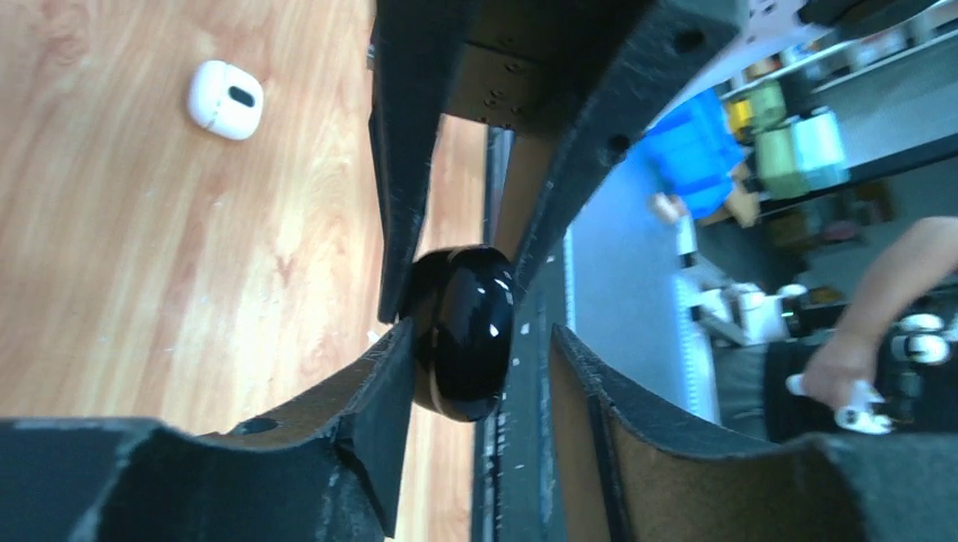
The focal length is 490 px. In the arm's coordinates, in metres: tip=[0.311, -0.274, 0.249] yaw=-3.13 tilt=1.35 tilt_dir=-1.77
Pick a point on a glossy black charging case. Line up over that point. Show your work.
Glossy black charging case: pixel (461, 339)
Going straight down, the gripper lands at: (483, 332)
Error right in the image ≈ -0.013 m
Error up in the image ≈ -0.005 m
Image right, in the arm's axes = (cos(yaw), sin(yaw)) = (cos(-3.13), sin(-3.13)) = (-1.000, -0.012)
Image up, in the arm's axes = (-sin(yaw), cos(yaw)) = (0.012, -1.000)
Move = error right × image right + error up × image up = -0.013 × (-1.000, -0.012) + (-0.005) × (0.012, -1.000) = (0.013, 0.005) m
Goal = tip + move = (0.311, -0.274) + (0.013, 0.005) = (0.324, -0.269) m
Distance to move = √(0.013² + 0.005²) = 0.014 m
Lined up to begin with (within 0.02 m)? 0.014 < 0.02, so yes
